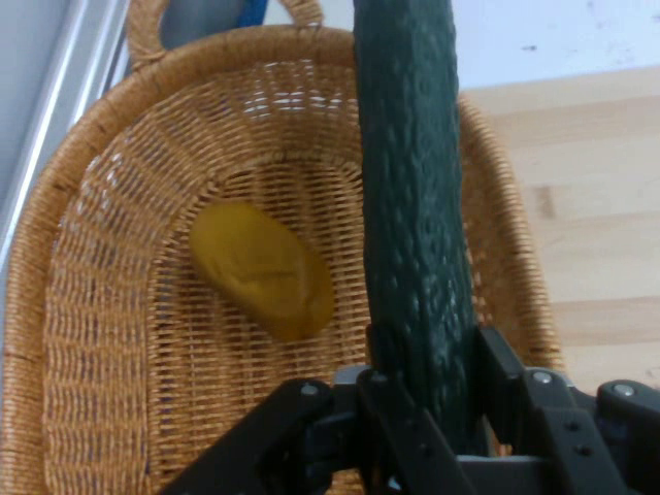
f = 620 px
Seen from the camera, the surface at (330, 240) lies at a depth of 14.8 inches.
The estimated distance from the surface at (306, 261) to the surface at (330, 240) is 1.6 inches.
The z-distance from the camera to the surface at (630, 90) is 14.9 inches.
The surface at (311, 117) sits 15.2 inches from the camera.
The surface at (20, 166) sits 17.2 inches from the camera.
The 3D distance between the surface at (20, 166) and the surface at (311, 117) comes to 8.3 inches.
